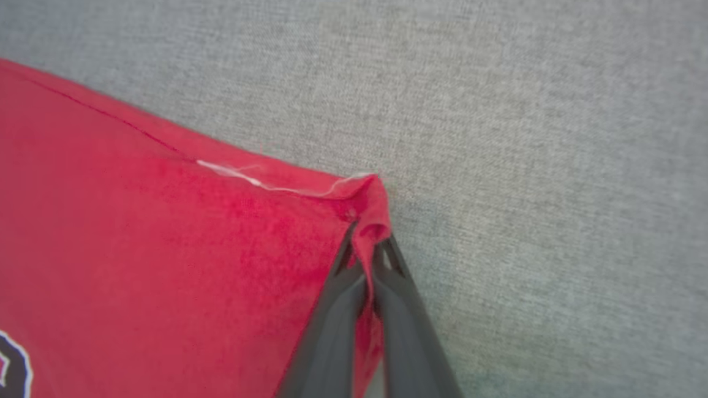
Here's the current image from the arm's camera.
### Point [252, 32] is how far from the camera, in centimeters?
12.3

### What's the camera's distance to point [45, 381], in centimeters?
12.9

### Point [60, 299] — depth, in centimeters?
12.9

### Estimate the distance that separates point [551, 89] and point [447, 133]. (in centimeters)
3.9

